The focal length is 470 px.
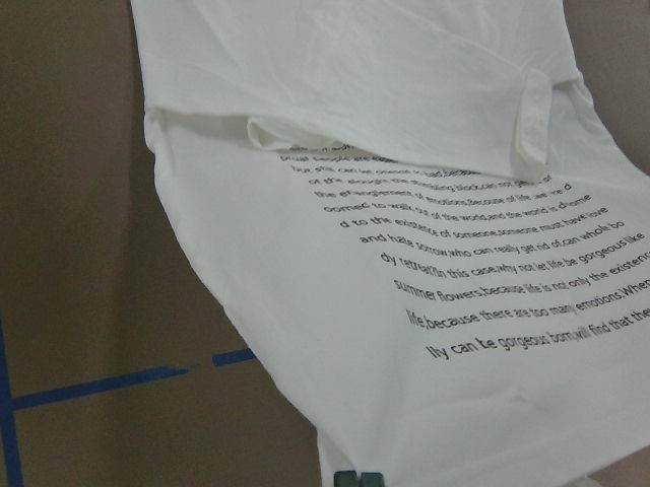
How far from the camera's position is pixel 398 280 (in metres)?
0.309

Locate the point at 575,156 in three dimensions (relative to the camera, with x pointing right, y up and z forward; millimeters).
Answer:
(267, 96, 504)

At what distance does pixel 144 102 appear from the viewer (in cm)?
39.2

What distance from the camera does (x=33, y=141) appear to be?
0.367 metres

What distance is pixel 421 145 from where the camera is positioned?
432 millimetres

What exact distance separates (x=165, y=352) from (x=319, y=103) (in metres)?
0.241

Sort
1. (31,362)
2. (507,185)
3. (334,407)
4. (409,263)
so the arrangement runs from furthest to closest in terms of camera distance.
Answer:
1. (507,185)
2. (31,362)
3. (409,263)
4. (334,407)

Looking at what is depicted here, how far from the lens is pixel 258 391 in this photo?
1.289 feet

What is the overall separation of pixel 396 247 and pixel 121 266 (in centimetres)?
21.7

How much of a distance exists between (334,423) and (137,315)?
0.711ft

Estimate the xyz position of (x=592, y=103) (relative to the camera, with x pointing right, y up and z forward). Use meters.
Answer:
(0.299, 0.160, 0.527)

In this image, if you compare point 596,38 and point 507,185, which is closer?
point 507,185

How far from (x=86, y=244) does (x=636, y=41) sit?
0.650 metres

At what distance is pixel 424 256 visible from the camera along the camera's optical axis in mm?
330

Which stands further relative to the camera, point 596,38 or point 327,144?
point 596,38

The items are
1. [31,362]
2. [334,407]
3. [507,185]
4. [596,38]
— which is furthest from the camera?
[596,38]

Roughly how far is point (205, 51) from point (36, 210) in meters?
0.188

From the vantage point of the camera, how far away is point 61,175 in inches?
14.58

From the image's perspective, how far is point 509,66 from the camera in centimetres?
50.1

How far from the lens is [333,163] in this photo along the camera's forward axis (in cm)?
38.1

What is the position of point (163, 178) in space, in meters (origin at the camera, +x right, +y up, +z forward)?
(-0.118, 0.049, 0.342)

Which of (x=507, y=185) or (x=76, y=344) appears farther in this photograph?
(x=507, y=185)

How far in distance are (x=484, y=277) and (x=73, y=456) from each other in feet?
1.074
